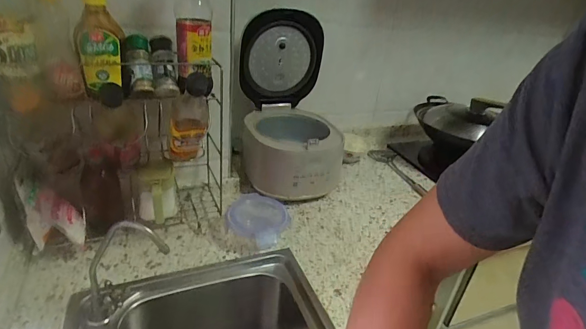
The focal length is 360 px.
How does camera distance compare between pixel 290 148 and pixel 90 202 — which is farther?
pixel 290 148

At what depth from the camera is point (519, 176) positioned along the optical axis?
26.1 centimetres

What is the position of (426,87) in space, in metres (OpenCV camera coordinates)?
(0.498, -0.286, 1.328)

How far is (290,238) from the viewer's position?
77.9 centimetres

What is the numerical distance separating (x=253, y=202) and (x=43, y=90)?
1.429 ft

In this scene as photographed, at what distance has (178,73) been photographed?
2.103 ft

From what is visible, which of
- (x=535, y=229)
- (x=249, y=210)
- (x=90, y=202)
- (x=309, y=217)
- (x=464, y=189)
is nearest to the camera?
(x=535, y=229)

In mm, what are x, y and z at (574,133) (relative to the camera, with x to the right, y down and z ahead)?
(179, -20, 229)

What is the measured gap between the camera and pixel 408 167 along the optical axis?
3.704ft

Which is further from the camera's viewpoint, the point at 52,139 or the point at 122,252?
the point at 122,252

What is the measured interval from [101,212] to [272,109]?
51.8 cm

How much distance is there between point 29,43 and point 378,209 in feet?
2.58

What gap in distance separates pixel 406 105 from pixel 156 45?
0.96 m

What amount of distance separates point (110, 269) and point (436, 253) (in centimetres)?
58.6

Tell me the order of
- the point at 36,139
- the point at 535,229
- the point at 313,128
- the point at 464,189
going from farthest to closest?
1. the point at 313,128
2. the point at 36,139
3. the point at 464,189
4. the point at 535,229

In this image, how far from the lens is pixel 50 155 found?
1.980ft

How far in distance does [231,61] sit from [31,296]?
58.5 cm

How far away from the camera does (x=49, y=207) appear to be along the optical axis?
606 mm

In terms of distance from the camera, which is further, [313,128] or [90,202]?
[313,128]

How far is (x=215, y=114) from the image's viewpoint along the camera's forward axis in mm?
703

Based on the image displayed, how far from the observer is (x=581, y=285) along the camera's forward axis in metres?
0.23

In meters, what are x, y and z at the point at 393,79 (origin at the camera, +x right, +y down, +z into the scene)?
(0.342, -0.290, 1.212)

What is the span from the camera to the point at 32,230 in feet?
2.03
